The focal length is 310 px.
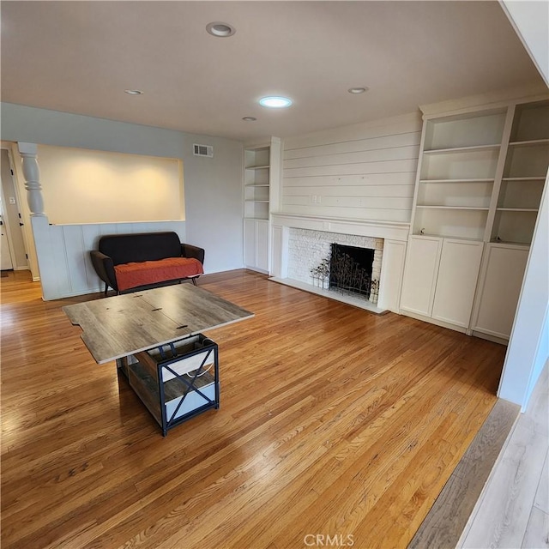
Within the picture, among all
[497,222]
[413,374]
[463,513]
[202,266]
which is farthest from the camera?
[202,266]

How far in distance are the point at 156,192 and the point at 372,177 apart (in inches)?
189

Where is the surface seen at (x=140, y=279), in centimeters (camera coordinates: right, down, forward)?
(-185, 6, 422)

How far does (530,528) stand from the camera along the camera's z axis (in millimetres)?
1436

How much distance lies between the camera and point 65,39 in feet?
6.80

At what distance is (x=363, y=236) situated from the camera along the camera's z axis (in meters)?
4.27

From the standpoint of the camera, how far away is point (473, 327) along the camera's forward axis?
3.31 meters

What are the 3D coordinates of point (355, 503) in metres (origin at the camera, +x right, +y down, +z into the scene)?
(0.40, 1.12, 1.50)

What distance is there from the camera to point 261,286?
5145mm

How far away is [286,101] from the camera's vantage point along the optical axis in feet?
10.8

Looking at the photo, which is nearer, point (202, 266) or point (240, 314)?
point (240, 314)

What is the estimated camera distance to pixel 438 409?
7.16ft

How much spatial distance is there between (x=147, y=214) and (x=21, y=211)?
218 cm

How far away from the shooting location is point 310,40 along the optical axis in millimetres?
2031

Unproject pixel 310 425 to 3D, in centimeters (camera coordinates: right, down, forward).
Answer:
(23, 99, 200)

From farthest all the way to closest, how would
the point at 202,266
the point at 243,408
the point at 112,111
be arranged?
the point at 202,266 → the point at 112,111 → the point at 243,408

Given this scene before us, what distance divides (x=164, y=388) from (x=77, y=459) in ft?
1.85

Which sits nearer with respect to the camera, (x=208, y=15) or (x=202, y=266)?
(x=208, y=15)

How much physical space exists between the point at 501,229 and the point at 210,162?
445 cm

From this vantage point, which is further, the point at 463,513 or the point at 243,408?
the point at 243,408

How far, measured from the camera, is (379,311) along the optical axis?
3986mm

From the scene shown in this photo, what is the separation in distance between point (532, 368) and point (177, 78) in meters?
3.63

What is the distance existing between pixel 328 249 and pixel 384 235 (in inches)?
44.2
